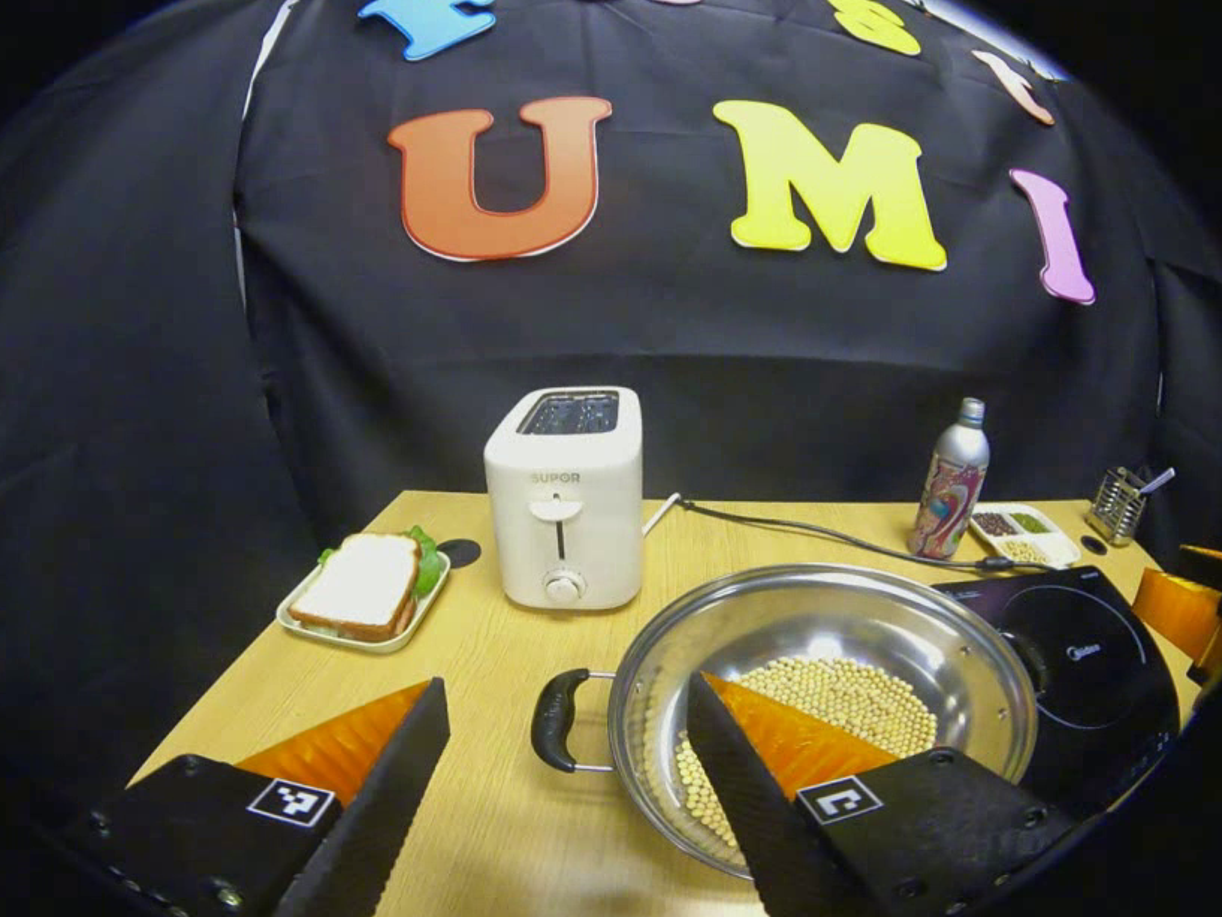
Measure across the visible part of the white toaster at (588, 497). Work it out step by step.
True size ≈ 11.1 cm
Endpoints: (491, 499), (643, 496)
Size in the image = √((643 − 491)² + (499 − 496)²) = 152 px
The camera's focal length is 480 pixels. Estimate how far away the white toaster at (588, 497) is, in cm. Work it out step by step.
Distance from the camera = focal length × true size ÷ size in the image = 480 × 11.1 ÷ 152 = 35.1 cm
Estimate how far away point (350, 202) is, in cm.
51.2
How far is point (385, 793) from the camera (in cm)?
8.5
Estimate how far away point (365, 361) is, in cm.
62.0
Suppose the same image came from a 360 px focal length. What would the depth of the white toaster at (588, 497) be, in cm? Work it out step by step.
Distance from the camera = focal length × true size ÷ size in the image = 360 × 11.1 ÷ 152 = 26.3 cm
